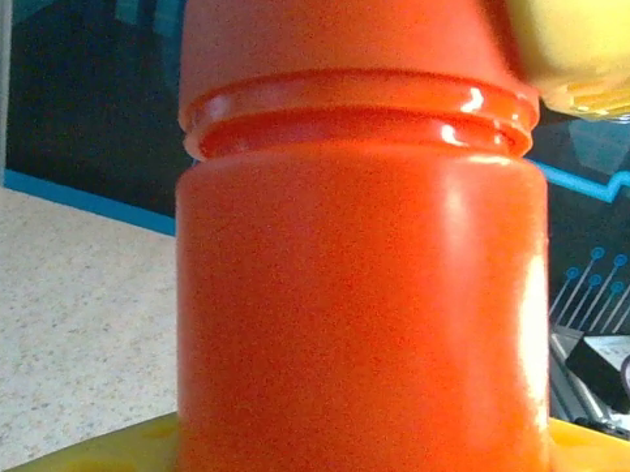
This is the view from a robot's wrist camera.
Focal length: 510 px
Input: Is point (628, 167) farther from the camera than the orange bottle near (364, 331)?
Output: Yes
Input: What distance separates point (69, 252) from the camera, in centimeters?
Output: 54.5
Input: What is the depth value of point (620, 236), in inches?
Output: 26.1
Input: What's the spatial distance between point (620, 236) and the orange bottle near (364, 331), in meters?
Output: 0.738
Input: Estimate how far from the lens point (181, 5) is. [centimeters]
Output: 59.3
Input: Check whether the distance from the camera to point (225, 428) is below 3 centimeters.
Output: No
